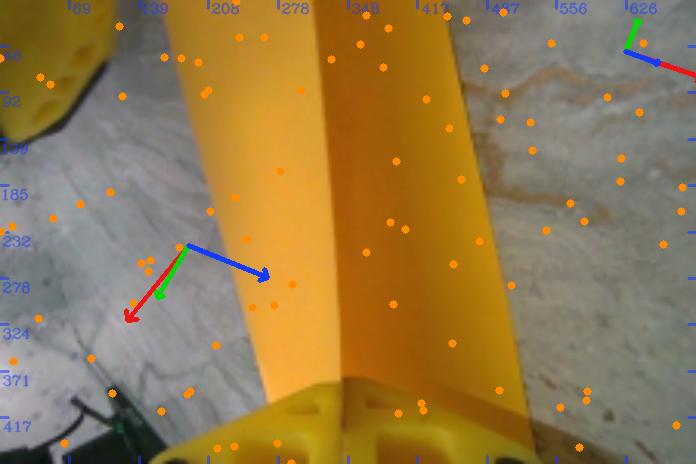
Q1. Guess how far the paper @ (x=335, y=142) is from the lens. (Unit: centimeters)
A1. 9.2 cm

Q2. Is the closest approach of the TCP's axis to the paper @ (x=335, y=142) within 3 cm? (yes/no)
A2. no

